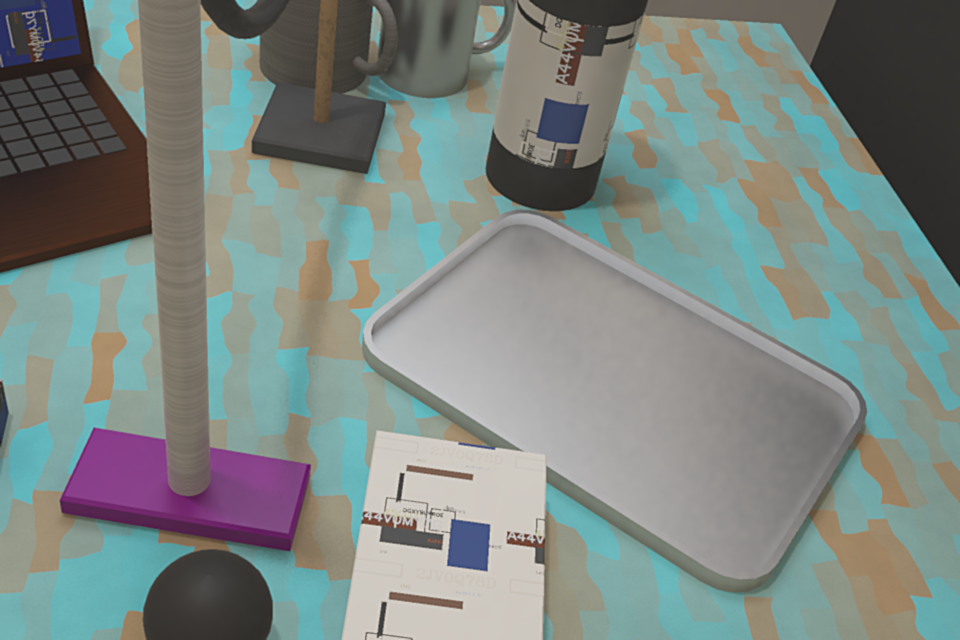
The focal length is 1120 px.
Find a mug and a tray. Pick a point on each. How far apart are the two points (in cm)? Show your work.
Mug: at (299, 44), depth ≈ 87.2 cm
Tray: at (623, 392), depth ≈ 70.8 cm
Difference in the image plane ≈ 34.9 cm
Depth difference = 87.2 − 70.8 = 16.4 cm
Total distance = √(difference in the image plane² + depth difference²) = √(34.9² + 16.4²) = 38.6 cm
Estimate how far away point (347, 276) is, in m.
0.752
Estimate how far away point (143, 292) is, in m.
0.712
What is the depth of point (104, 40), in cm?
91.6
